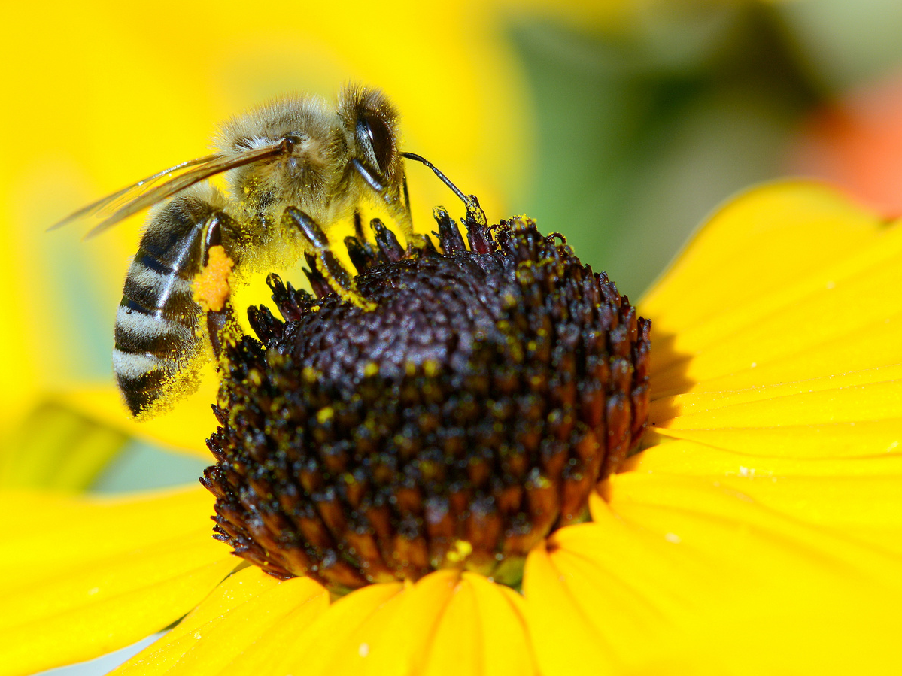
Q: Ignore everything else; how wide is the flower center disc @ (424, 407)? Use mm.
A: 15 mm
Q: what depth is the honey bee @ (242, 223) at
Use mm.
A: 69 mm
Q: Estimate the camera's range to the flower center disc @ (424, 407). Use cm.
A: 6 cm
